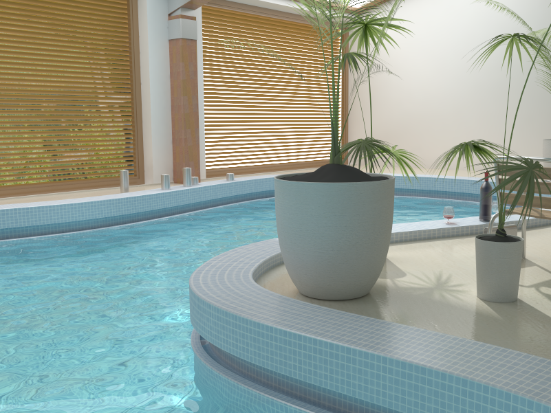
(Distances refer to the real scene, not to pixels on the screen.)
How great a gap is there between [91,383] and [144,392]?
0.95 ft

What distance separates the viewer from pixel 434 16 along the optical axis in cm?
1164

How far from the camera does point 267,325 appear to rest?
264 cm

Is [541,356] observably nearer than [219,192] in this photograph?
Yes

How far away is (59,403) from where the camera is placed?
2.68 metres

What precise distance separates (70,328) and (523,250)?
2986 mm

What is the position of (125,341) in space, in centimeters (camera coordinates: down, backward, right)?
(75, -341, -83)

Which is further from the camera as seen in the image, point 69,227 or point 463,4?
point 463,4

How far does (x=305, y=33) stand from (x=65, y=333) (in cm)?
991

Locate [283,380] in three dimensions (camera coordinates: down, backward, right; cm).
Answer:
(78, -275, 4)

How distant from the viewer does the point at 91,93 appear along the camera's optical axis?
901 cm

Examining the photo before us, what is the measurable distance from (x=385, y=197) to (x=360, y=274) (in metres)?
0.42

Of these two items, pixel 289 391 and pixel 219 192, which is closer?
pixel 289 391

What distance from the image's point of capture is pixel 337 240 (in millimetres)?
3061

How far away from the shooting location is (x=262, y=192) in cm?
968

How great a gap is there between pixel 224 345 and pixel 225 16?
8832mm

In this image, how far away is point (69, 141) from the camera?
28.9 ft

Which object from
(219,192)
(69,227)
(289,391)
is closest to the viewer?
(289,391)

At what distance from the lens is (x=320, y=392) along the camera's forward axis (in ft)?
8.58

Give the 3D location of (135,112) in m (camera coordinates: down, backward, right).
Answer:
(-1.43, -9.30, -2.11)

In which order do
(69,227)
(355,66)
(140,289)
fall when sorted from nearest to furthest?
(355,66) < (140,289) < (69,227)

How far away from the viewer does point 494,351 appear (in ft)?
7.47

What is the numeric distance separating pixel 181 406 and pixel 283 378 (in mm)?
462
